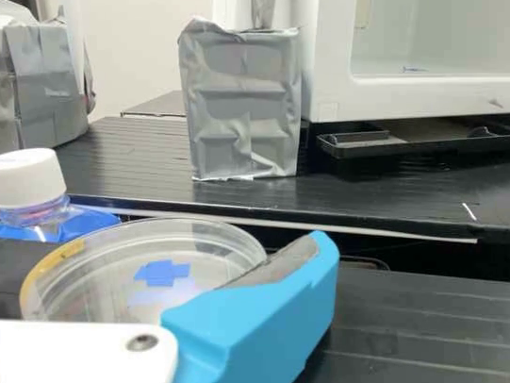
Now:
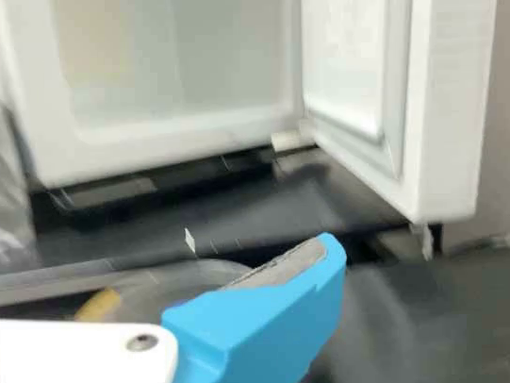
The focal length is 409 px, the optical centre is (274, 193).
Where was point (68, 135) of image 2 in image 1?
[344, 73]
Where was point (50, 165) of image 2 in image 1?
[322, 102]
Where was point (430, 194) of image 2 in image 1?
out of view
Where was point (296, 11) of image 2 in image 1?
out of view
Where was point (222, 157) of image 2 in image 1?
[475, 122]
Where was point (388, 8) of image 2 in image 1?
out of view
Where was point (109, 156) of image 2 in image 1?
[372, 101]
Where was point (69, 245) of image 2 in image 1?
[331, 184]
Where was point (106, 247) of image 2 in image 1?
[371, 194]
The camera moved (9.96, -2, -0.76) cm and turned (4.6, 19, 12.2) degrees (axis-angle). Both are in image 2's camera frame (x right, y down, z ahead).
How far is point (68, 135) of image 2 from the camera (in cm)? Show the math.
In image 1: (344, 73)
Lens distortion: small
Without the rotation = (344, 73) rotated by (-4.6, -19, -12.2) degrees = (185, 110)
Parallax in x = 185 - 68 = 117 px
Pixels from centre = 185 - 274 = -89 px
Depth = (focal length * move right - pixels from centre * move ahead) / parallax = (409 * 9.96 - (-89) * (-0.76)) / 117 = (4073.64 - 67.64) / 117 = 4006 / 117 = 34.2 cm
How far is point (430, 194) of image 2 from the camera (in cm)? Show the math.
In image 1: out of view, so can't triangulate
Depth ≈ 24.9 cm
